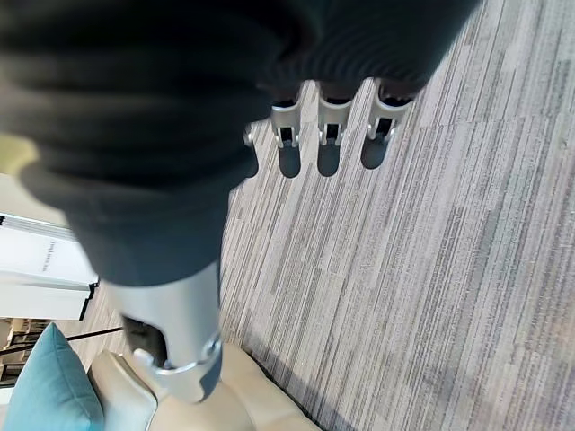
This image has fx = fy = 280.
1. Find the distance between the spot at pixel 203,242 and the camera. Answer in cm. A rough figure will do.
approximately 6 centimetres
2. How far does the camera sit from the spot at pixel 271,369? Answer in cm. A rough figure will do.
approximately 87 centimetres
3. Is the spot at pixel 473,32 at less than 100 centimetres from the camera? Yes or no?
yes
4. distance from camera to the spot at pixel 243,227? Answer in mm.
approximately 1117 millimetres
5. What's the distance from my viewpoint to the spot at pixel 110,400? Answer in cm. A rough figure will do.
approximately 66 centimetres
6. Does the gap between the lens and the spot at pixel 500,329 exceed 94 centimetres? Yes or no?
no
